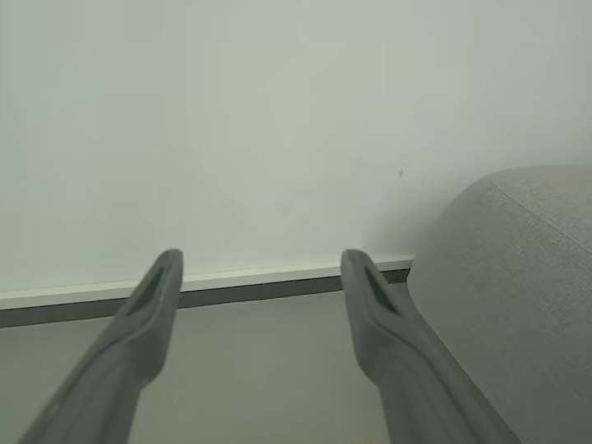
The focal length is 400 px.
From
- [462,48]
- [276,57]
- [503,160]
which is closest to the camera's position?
[276,57]

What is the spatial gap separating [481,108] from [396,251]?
28.2 cm

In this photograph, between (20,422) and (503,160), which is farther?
(503,160)

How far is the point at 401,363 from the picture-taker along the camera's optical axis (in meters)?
0.08

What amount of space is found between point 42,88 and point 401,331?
1.592 ft

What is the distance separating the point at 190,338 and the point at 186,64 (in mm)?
408

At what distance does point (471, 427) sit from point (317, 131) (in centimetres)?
53.9

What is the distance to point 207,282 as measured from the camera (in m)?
0.64

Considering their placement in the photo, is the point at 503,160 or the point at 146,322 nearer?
the point at 146,322

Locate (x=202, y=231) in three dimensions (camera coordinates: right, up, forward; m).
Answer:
(-0.143, -0.015, 0.599)

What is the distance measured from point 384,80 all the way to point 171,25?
0.29 m

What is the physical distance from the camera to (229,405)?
0.54 metres

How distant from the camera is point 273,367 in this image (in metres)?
0.61

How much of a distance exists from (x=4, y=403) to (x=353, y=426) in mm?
480

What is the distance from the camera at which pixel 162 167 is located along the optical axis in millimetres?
521

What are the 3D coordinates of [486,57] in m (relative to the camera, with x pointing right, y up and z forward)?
(0.279, 0.241, 0.617)

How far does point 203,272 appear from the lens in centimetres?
64.0

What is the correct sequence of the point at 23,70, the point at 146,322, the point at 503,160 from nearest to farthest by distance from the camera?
1. the point at 146,322
2. the point at 23,70
3. the point at 503,160

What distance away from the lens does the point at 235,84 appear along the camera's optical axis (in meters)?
0.50

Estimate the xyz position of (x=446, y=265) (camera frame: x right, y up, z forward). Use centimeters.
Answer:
(20.9, -6.1, 56.8)

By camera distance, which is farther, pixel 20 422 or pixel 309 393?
pixel 309 393

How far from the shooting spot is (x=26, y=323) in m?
0.56

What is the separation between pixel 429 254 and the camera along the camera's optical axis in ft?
1.96
